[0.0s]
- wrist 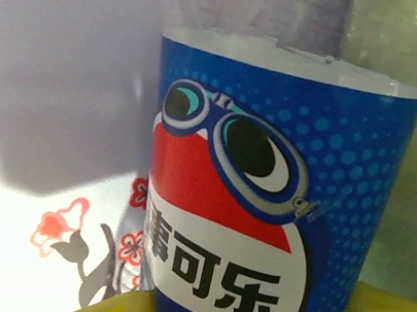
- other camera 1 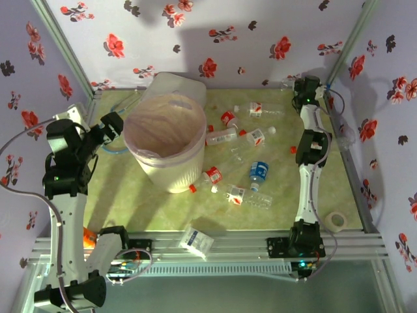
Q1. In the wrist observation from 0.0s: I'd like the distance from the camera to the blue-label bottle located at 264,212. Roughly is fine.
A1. 6 centimeters

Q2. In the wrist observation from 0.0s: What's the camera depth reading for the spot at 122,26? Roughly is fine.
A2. 11 centimeters

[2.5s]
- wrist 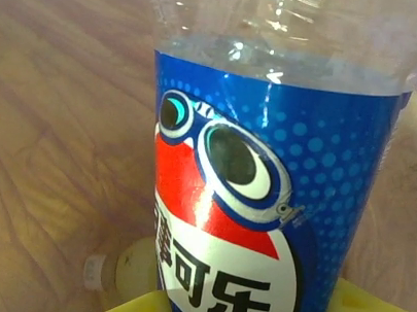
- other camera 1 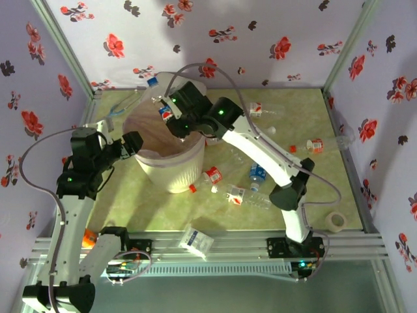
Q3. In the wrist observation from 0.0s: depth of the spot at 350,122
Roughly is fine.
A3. 6 centimeters

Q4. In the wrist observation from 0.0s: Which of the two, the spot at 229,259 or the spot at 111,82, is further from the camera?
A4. The spot at 111,82

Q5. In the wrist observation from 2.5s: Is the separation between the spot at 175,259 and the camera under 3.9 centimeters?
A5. Nope

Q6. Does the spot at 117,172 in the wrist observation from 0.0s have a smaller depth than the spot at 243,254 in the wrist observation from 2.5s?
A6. Nope

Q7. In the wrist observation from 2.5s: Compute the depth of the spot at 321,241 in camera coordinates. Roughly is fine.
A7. 7 centimeters

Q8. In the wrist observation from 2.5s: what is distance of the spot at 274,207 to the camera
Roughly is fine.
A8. 6 centimeters

